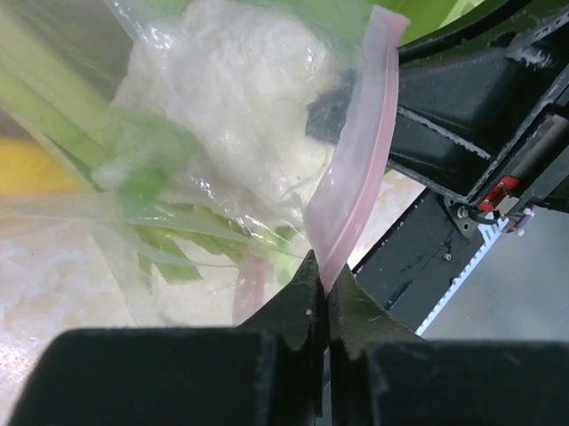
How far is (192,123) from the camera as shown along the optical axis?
0.28m

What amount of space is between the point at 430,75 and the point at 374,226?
248 mm

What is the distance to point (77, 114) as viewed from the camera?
10.50 inches

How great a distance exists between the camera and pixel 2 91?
249 millimetres

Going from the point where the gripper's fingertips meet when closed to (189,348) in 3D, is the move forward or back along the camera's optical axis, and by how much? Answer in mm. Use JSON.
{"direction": "back", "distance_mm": 114}

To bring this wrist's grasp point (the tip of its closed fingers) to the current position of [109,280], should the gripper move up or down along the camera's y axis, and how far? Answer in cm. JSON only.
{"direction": "down", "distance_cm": 2.9}

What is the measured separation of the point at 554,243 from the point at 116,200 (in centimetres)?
56.6

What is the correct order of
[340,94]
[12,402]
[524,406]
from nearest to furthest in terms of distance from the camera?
[524,406]
[340,94]
[12,402]

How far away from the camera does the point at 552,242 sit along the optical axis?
0.52 m

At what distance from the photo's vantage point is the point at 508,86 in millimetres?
140

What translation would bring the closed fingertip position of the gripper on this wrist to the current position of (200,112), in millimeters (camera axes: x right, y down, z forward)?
(-74, -89, 126)

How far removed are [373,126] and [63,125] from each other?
0.22 metres

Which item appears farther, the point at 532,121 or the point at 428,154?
the point at 428,154

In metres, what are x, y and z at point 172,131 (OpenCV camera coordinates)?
(-0.077, -0.057, 0.277)

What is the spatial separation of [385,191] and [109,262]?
0.25m

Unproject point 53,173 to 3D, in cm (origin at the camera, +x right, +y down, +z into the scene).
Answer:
(-15.0, -2.6, 26.8)

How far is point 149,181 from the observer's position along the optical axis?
28.4cm

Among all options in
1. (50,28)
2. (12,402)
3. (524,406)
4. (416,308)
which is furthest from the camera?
(416,308)

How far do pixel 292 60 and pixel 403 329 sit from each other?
222 millimetres

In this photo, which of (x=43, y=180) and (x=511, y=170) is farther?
(x=43, y=180)

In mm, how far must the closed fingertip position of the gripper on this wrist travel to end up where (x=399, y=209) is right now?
264

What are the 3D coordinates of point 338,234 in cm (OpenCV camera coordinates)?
(1.8, 0.7, 12.3)

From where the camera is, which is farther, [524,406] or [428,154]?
[428,154]

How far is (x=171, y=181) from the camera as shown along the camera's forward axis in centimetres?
28.6

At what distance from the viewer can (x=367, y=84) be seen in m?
0.15

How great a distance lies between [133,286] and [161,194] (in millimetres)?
71

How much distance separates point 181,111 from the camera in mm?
274
